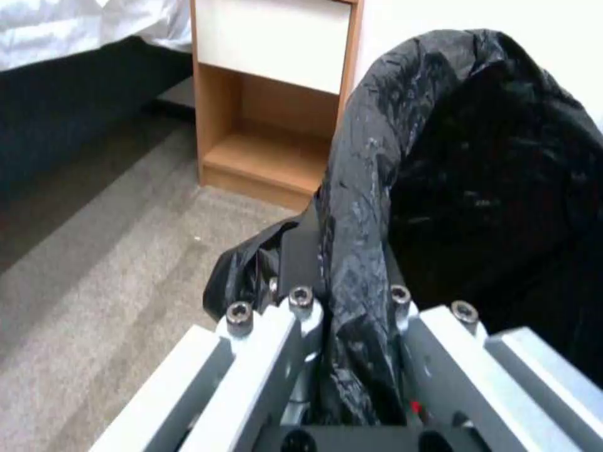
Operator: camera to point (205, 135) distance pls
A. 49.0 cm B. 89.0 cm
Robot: B.
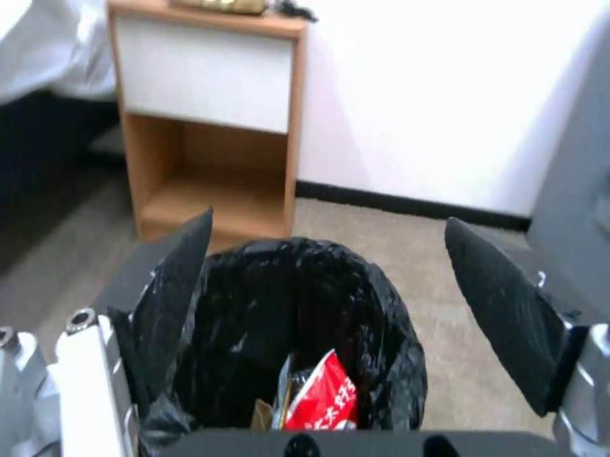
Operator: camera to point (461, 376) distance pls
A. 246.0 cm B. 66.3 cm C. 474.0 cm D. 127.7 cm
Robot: B.
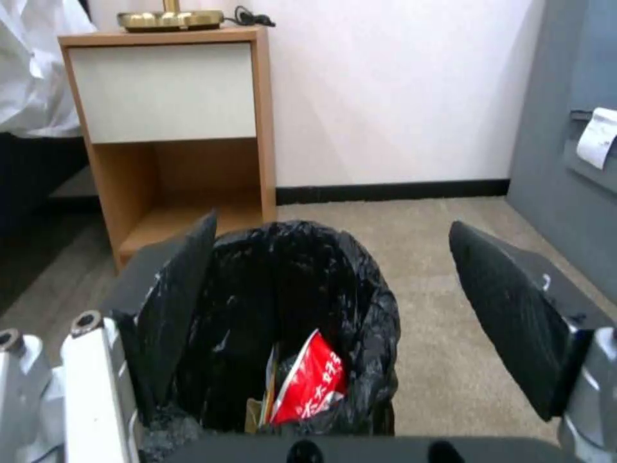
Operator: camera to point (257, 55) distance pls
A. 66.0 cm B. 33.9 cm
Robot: A.
